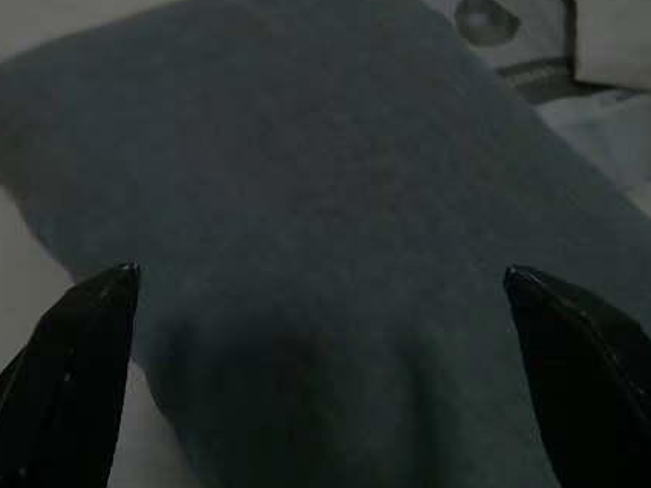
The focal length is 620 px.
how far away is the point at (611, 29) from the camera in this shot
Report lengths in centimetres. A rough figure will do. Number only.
45
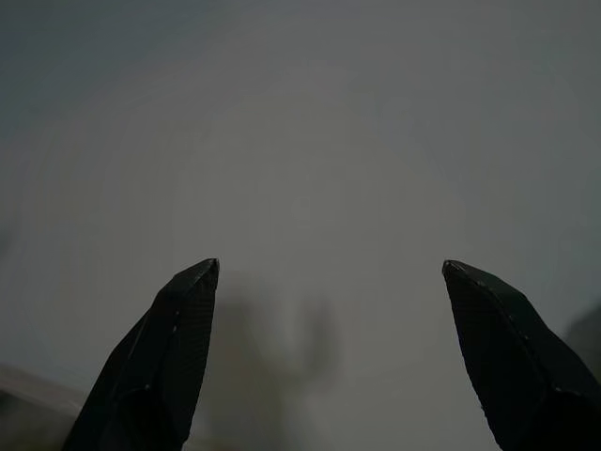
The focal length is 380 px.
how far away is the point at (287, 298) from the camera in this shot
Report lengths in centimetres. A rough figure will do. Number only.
27
